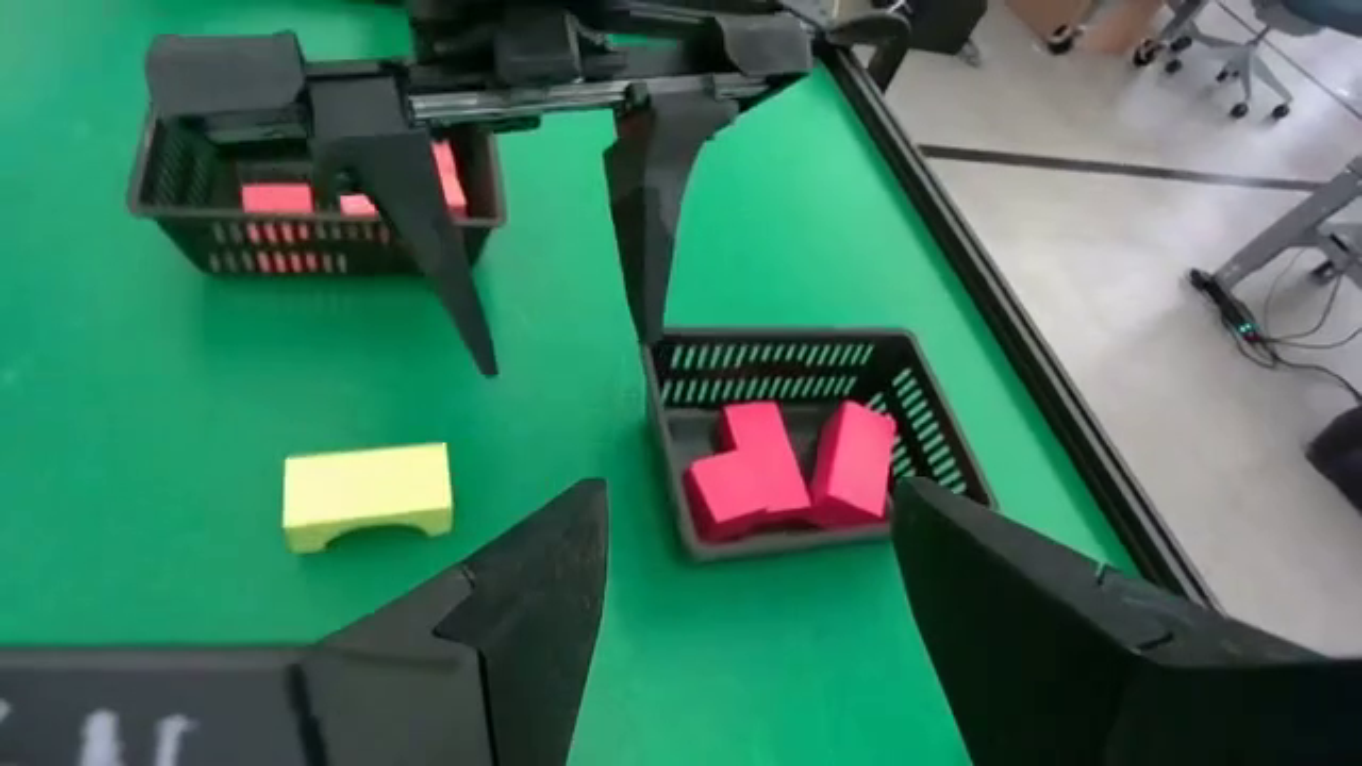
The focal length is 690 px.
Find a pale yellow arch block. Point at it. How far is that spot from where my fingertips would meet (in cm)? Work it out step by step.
Where the fingertips would meet: pixel (752, 506), depth ~ 10.9 cm
Pale yellow arch block: pixel (367, 494), depth ~ 25.7 cm
Forward = object depth - fingertip depth = 25.7 - 10.9 = 14.8 cm
Right of the fingertips ~ -13.0 cm
Down from the fingertips ~ 2.1 cm
Straight-line distance = sqrt(forward**2 + right**2 + down**2) = sqrt(14.8**2 + (-13.0)**2 + 2.1**2) = 19.8 cm
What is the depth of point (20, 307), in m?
0.29
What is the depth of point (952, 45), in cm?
266.7
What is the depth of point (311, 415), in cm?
29.7
